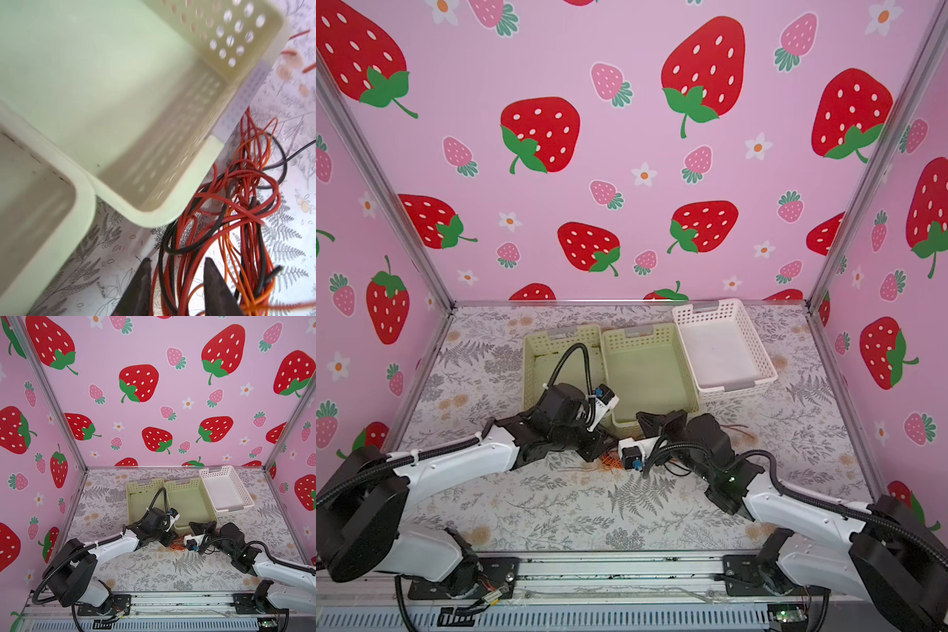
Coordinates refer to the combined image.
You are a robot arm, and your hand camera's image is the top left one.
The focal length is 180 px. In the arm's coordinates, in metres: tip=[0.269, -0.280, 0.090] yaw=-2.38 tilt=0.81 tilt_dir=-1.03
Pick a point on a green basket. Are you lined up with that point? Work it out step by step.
Green basket: at (152, 216)
Spot straight below the gripper: (158, 251)
Error right in the picture ≈ -0.015 m
Error up in the picture ≈ 0.024 m
Picture right, in the arm's axes = (cos(yaw), sin(yaw)) = (cos(-2.38), sin(-2.38)) = (-0.724, -0.690)
Picture up, in the arm's axes = (-sin(yaw), cos(yaw)) = (0.690, -0.724)
Move = error right × picture right + error up × picture up = -0.015 × (-0.724, -0.690) + 0.024 × (0.690, -0.724) = (0.027, -0.007) m
New position = tip + move = (0.269, -0.280) + (0.027, -0.007) = (0.296, -0.287) m
Length of the move = √(0.027² + (-0.007)²) = 0.028 m
Lined up (within 0.02 m)? 0.028 ≥ 0.02, so no
